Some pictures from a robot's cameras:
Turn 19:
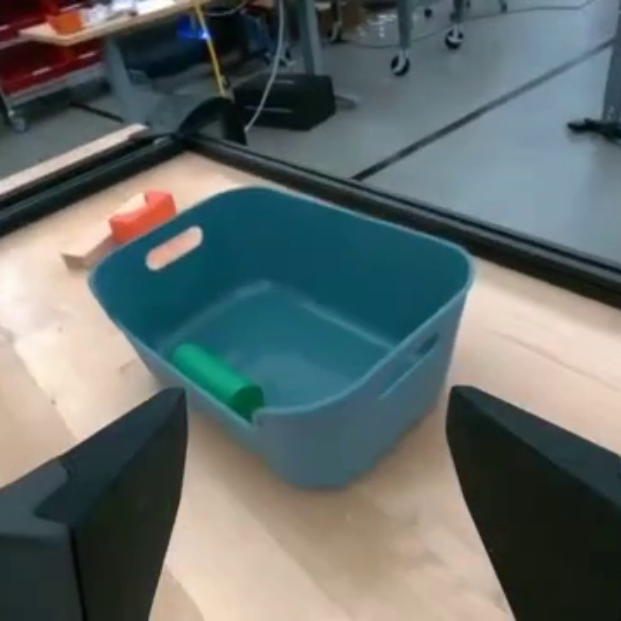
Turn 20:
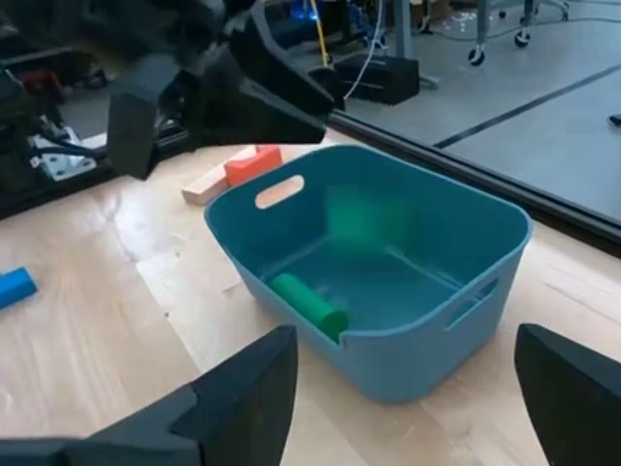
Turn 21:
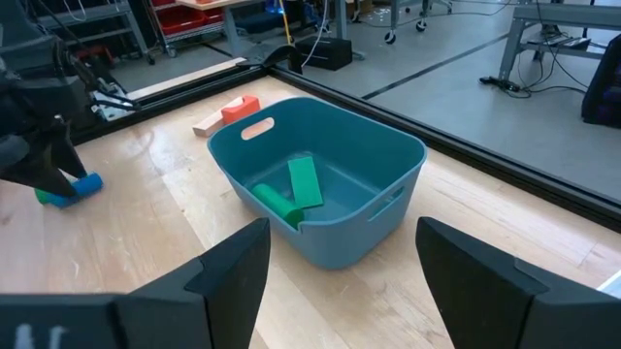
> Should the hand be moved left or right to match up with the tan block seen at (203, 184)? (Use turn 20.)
left
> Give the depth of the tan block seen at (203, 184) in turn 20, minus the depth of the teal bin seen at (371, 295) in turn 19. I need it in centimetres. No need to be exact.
15
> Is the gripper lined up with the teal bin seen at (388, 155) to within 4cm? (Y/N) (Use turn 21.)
N.
